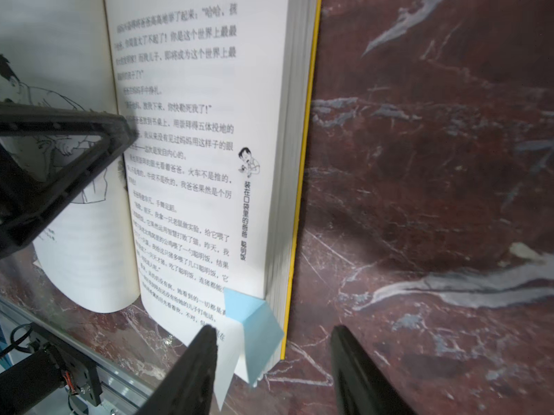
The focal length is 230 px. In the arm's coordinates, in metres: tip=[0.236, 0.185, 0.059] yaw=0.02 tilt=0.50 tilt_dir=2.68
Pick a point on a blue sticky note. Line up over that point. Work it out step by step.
Blue sticky note: at (247, 309)
Spot straight below the gripper: (312, 274)
Offset right in the picture ≈ -0.026 m
Offset up in the picture ≈ -0.010 m
Picture right, in the arm's axes = (cos(yaw), sin(yaw)) = (cos(0.02), sin(0.02)) = (1.000, 0.020)
Picture up, in the arm's axes = (-sin(yaw), cos(yaw)) = (-0.020, 1.000)
Move = offset right × picture right + offset up × picture up = -0.026 × (1.000, 0.020) + (-0.010) × (-0.020, 1.000) = (-0.026, -0.011) m
Target = tip + move = (0.236, 0.185) + (-0.026, -0.011) = (0.210, 0.174) m
Length of the move = √((-0.026)² + (-0.011)²) = 0.028 m
Lined up before moving (within 0.02 m)? 0.028 ≥ 0.02, so no
